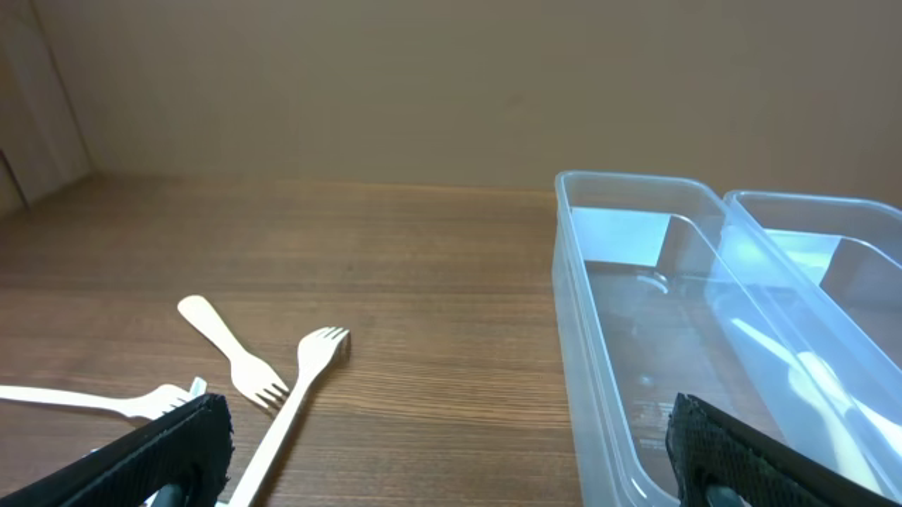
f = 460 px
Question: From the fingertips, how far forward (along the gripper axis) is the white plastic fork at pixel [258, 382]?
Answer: approximately 170mm

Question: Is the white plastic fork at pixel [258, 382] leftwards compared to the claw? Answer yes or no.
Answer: yes

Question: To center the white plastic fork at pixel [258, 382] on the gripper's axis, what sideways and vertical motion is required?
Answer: left by 132mm, down by 143mm

